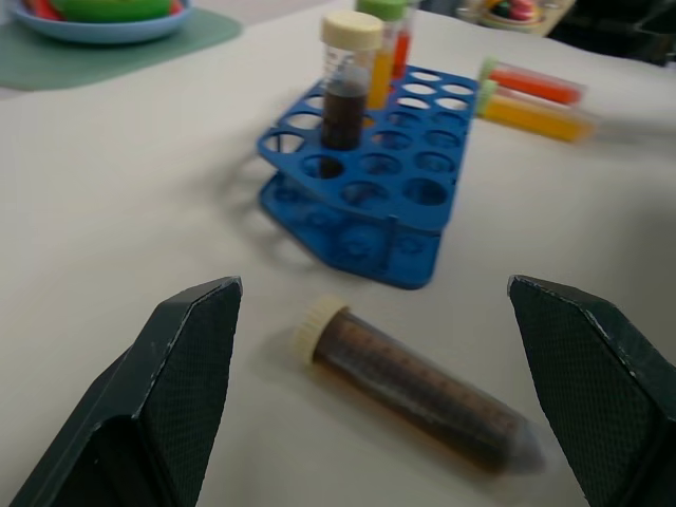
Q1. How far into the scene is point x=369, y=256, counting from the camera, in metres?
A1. 0.254 metres

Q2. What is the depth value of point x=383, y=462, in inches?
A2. 6.7 inches

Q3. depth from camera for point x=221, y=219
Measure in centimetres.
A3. 28.0 centimetres

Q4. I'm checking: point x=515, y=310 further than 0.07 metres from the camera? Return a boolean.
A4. true

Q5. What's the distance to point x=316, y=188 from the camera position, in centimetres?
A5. 24.2 centimetres

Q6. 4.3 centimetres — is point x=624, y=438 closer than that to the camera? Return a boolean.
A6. false

